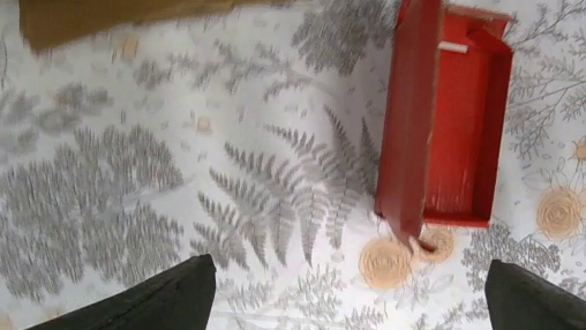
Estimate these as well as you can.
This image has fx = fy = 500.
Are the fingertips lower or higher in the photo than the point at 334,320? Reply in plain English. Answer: In the photo, the fingertips appear higher than the point at 334,320.
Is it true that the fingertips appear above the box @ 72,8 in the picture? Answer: No.
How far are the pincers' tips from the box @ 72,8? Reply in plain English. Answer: 0.232 m away.
